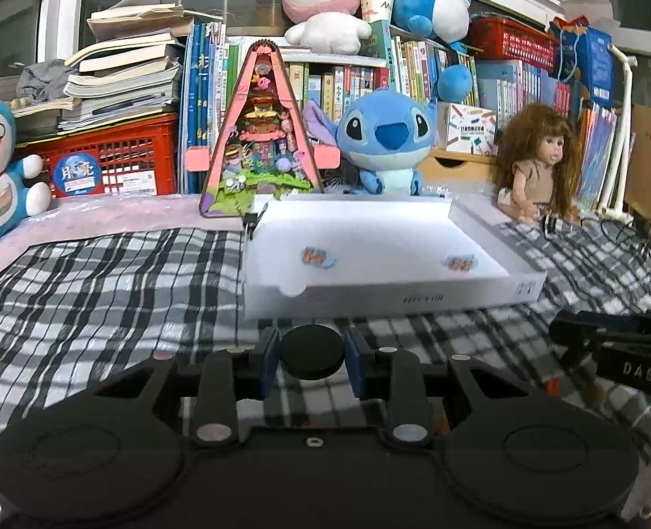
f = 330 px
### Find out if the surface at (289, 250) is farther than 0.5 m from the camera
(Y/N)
N.

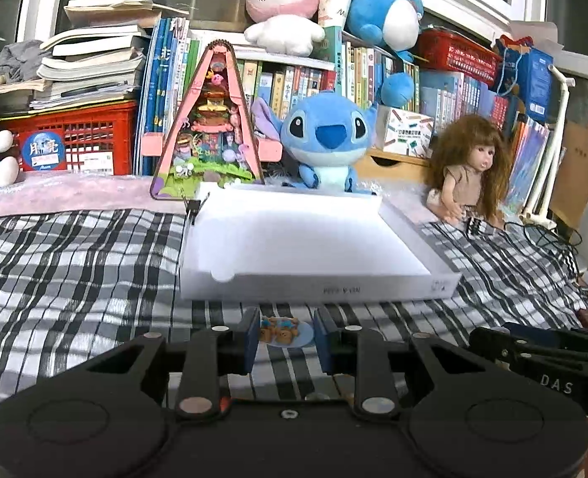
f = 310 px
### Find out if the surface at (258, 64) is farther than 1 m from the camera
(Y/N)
N.

